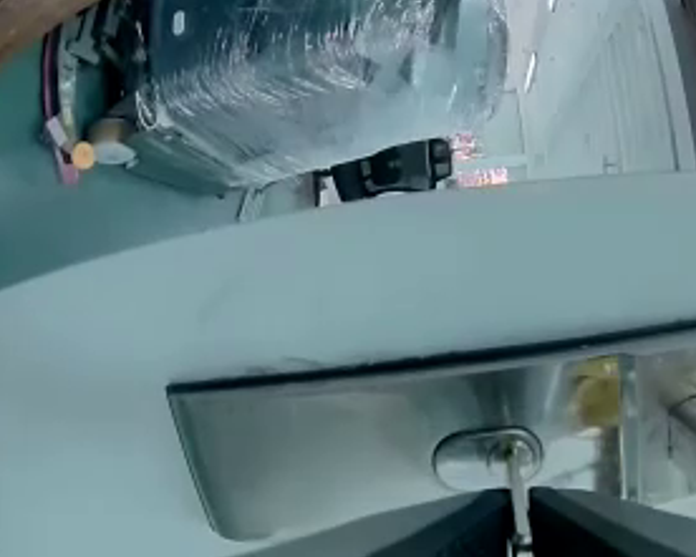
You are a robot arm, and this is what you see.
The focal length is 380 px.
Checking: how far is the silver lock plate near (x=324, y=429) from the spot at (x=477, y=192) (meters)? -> Roughly 0.089 m
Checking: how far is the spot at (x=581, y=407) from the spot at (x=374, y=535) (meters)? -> Roughly 0.071 m
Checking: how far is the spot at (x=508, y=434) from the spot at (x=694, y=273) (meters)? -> Roughly 0.084 m
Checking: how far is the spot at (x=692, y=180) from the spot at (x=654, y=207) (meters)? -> Roughly 0.017 m
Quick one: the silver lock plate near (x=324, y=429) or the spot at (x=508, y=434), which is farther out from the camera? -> The silver lock plate near (x=324, y=429)
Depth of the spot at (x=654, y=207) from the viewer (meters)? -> Roughly 0.093 m
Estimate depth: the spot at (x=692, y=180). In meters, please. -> Roughly 0.087 m
